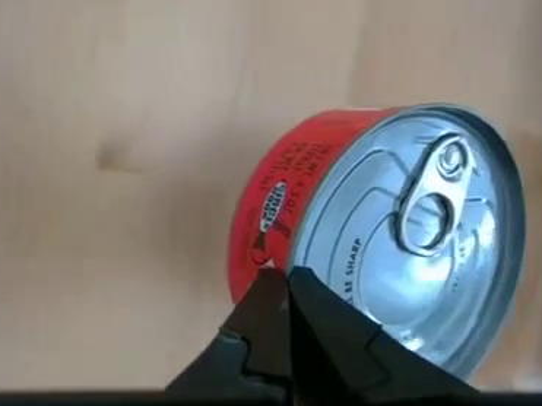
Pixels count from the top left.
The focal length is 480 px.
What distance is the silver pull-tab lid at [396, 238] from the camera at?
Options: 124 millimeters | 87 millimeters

124 millimeters

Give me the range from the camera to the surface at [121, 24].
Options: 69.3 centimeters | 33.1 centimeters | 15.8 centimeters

15.8 centimeters

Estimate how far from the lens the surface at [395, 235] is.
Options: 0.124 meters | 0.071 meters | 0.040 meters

0.124 meters

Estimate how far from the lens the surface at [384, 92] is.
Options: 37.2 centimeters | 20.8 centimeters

20.8 centimeters

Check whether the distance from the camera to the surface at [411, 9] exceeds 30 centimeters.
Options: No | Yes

No

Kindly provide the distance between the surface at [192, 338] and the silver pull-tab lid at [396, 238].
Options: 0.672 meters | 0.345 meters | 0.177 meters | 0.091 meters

0.091 meters

